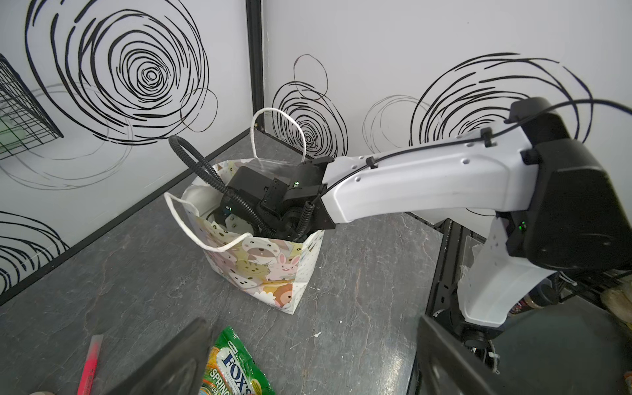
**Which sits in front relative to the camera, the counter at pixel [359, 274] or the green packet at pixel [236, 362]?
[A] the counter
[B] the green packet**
B

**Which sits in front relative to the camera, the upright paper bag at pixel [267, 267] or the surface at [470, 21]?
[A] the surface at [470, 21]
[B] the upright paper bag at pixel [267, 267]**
B

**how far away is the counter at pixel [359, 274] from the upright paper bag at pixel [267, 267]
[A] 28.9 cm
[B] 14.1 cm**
A

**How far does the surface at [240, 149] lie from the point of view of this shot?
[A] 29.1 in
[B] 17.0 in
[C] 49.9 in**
A

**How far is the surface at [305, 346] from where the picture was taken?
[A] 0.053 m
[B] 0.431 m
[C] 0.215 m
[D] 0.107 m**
B

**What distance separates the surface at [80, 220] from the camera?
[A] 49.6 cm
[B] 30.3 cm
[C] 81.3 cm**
A

